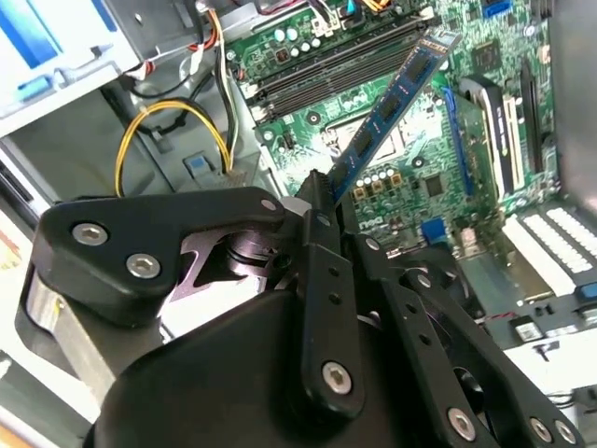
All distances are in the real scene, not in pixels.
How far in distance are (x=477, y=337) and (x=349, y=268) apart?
0.136ft

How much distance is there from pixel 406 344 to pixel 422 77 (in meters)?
0.096

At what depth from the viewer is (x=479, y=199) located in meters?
0.323

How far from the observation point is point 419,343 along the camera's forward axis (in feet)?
0.267

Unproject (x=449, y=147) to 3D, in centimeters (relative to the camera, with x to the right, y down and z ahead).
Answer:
(13.8, -6.7, 33.5)

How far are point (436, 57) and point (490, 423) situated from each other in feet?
0.373

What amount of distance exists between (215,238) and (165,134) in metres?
0.279

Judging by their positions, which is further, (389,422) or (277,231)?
(277,231)

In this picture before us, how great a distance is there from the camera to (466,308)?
265 mm

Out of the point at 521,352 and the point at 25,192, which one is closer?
the point at 25,192

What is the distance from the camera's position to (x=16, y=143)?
0.663ft

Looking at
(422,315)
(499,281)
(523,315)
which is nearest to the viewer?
(422,315)

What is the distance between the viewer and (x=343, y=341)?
0.073 metres

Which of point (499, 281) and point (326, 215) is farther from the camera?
point (499, 281)

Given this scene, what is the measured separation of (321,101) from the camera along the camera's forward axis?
313 mm

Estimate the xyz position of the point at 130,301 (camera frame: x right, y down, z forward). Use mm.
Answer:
(-31, 15, 68)

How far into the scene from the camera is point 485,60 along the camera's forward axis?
29.4 centimetres

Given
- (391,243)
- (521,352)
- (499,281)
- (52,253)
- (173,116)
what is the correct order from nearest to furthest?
1. (52,253)
2. (521,352)
3. (499,281)
4. (173,116)
5. (391,243)

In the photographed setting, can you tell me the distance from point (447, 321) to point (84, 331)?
9.2cm

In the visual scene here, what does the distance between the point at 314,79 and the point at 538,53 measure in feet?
0.587

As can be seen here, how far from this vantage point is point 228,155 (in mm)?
325

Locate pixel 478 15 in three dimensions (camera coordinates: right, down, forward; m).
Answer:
(0.139, -0.157, 0.279)

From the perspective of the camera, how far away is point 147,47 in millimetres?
176
